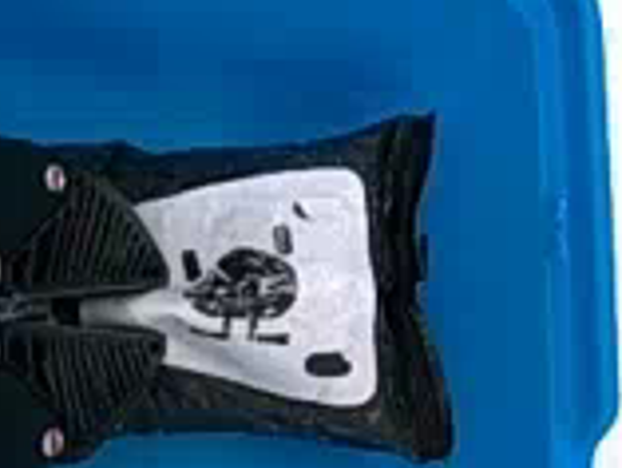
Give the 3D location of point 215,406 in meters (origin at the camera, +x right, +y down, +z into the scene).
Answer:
(-0.022, 0.042, 0.210)

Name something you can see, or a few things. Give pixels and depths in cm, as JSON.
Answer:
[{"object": "white label", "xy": [271, 295], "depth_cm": 20.8}]

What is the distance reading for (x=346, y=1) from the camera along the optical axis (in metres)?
0.21

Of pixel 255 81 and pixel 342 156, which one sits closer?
pixel 342 156

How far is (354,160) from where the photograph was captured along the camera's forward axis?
21.1cm

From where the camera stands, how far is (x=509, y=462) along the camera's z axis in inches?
8.13

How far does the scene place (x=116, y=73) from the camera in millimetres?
229

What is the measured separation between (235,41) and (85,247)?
0.07 metres

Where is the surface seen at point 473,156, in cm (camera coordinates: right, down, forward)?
(4.2, -2.0, 22.0)

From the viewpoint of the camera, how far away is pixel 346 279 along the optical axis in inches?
8.28

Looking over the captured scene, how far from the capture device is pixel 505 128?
21.2 cm

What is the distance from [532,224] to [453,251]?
0.03 m

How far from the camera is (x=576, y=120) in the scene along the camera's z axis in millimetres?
203

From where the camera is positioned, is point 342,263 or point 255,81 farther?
point 255,81

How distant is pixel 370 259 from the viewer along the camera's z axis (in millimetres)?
212

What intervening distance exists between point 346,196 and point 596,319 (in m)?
0.07

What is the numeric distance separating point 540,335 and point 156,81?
11.9 cm
